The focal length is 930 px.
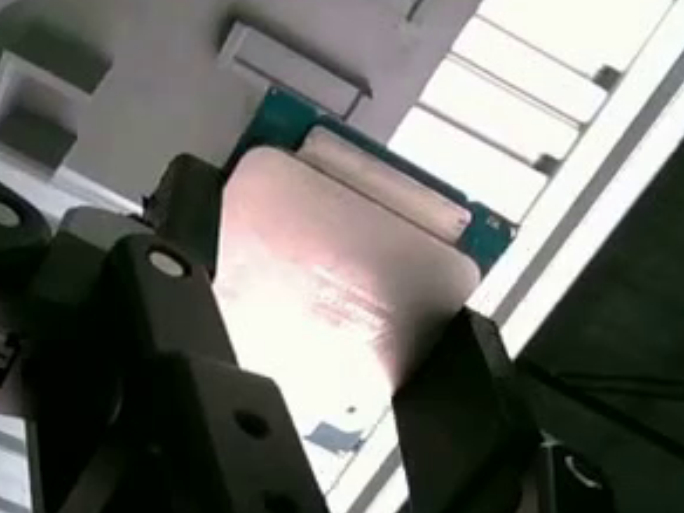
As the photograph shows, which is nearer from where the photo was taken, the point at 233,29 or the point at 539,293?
the point at 233,29

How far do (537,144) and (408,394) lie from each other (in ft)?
0.818

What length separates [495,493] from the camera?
12.6cm

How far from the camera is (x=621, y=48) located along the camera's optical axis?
1.210 ft

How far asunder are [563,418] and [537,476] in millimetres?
1379

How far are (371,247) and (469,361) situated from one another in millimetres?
23

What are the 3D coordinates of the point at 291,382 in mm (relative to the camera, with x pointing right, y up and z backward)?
(-8, -21, -153)

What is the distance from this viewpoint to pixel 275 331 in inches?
5.86

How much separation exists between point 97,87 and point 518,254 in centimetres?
18.8

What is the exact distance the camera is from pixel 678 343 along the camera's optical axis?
1.416m

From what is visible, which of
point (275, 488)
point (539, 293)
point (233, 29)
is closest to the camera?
point (275, 488)

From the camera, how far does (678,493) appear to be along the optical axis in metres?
1.514

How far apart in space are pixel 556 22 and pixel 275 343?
0.831 ft

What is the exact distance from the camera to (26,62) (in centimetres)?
31.5

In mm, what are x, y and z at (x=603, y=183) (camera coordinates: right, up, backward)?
(106, 29, -392)

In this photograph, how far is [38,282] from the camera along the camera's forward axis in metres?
0.104

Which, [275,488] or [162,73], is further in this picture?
[162,73]

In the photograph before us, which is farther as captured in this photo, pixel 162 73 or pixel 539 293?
pixel 539 293

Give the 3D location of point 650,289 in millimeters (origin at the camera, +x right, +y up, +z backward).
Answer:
(440, -49, -1375)

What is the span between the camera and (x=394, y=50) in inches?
14.07

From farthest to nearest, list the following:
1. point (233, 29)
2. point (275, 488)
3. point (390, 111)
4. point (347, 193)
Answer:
point (390, 111), point (233, 29), point (347, 193), point (275, 488)

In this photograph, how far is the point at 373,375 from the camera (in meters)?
0.154

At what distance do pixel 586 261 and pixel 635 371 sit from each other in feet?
3.587
